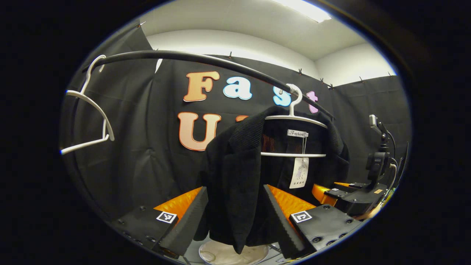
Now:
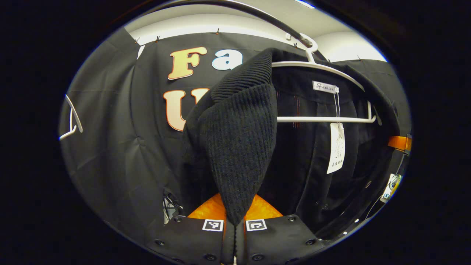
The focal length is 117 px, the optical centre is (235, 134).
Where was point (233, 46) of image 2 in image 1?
[243, 73]
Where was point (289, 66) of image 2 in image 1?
[275, 118]
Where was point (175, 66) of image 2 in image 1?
[190, 88]
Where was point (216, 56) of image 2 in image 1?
[227, 83]
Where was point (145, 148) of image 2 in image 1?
[155, 159]
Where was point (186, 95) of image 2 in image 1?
[198, 118]
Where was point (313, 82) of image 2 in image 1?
[288, 130]
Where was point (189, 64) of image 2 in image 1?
[203, 88]
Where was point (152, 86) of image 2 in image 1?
[168, 103]
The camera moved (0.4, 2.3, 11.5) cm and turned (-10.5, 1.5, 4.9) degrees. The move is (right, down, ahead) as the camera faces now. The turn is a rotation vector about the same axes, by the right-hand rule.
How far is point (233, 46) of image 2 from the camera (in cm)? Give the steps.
Match in image 1: (243, 73)
Lens distortion: too large to triangulate
Estimated depth: about 68.0 cm
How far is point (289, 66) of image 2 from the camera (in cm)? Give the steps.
Match in image 1: (275, 118)
Lens distortion: too large to triangulate
Estimated depth: about 13.1 cm
